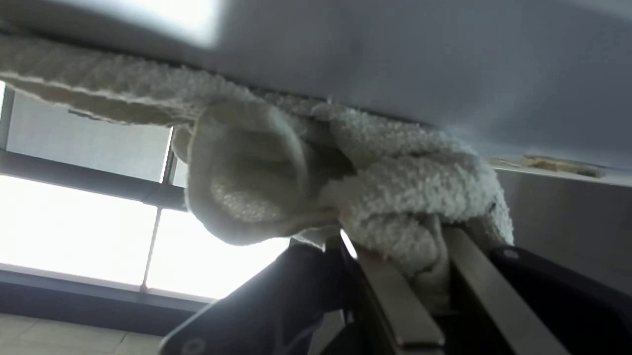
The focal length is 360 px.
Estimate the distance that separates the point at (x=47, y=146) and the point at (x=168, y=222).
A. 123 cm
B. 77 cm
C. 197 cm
A.
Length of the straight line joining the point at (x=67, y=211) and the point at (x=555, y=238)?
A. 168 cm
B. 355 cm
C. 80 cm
B.
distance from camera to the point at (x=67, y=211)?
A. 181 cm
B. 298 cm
B.
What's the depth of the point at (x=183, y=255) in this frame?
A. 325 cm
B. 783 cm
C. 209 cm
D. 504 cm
A.
